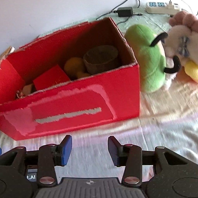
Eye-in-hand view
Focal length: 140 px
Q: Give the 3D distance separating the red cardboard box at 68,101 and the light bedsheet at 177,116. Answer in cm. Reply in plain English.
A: approx 19.6 cm
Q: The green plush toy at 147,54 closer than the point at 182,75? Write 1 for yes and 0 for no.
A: 1
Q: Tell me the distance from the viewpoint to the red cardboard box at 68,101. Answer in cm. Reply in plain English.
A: About 20.0 cm.
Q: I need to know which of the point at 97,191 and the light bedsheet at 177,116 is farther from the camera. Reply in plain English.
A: The light bedsheet at 177,116 is the more distant one.
